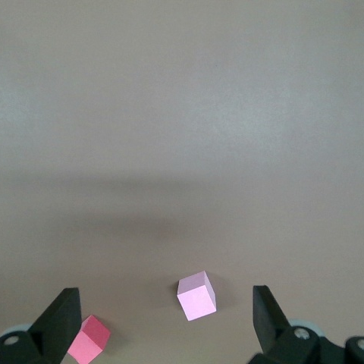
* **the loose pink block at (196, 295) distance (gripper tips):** 434mm
